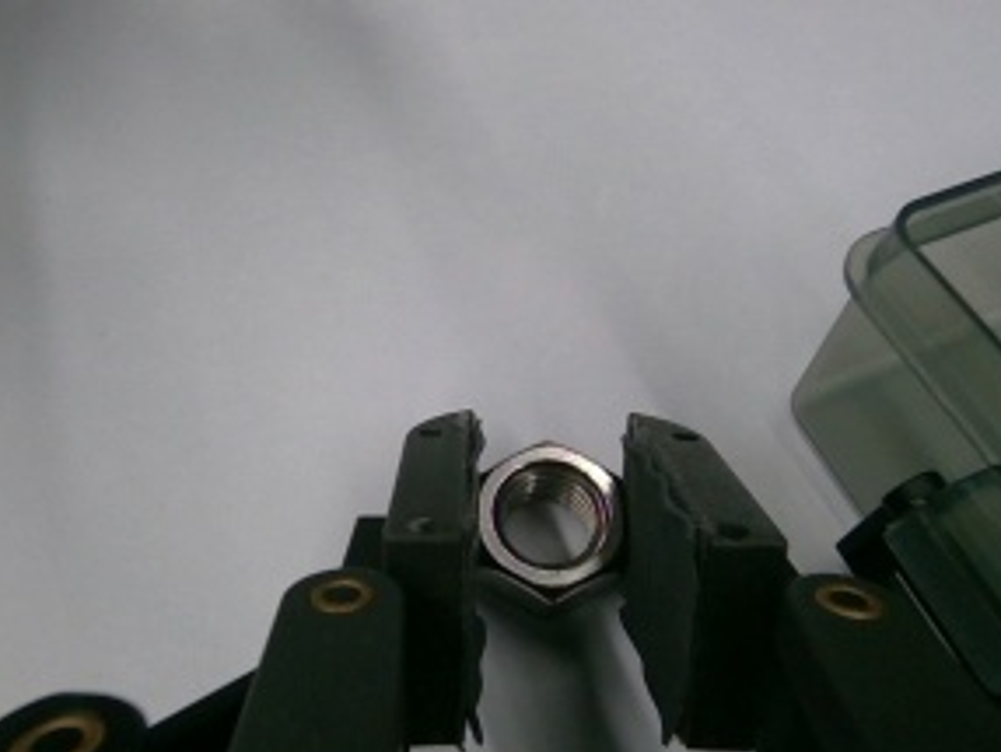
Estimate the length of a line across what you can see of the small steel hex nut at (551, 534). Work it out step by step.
Real span ≈ 2.0 cm
Opposite edges: (551, 445), (551, 606)
Span in pixels = 606 - 445 = 161 px
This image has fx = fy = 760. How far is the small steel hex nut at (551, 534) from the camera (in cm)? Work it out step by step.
Distance = focal length · real span / span in pixels = 760 · 2.0 / 161 = 9.4 cm
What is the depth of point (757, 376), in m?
0.126
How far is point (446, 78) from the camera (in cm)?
16.3
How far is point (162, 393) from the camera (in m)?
0.129
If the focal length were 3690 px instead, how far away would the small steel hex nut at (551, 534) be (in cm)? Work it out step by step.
Distance = focal length · real span / span in pixels = 3690 · 2.0 / 161 = 45.8 cm
